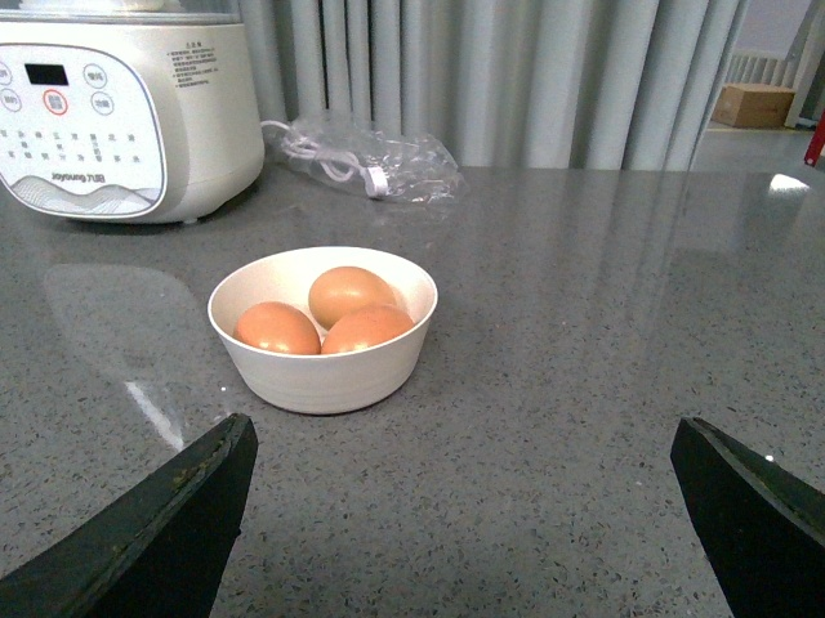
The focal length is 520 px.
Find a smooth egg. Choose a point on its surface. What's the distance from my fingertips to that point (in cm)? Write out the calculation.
Where the fingertips would meet: pixel (453, 430), depth: about 10.0 cm
Smooth egg: pixel (273, 327), depth: about 25.4 cm
Ahead = object depth - fingertip depth = 25.4 - 10.0 = 15.4 cm
Right of the fingertips: about -7.7 cm
Down from the fingertips: about -1.6 cm
Distance = sqrt(ahead^2 + right^2 + down^2) = sqrt(15.4^2 + (-7.7)^2 + (-1.6)^2) = 17.3 cm
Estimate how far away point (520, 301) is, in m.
0.36
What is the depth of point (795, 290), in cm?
38.9
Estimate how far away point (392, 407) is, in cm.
26.5
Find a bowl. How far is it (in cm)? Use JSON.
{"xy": [333, 383], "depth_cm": 23.4}
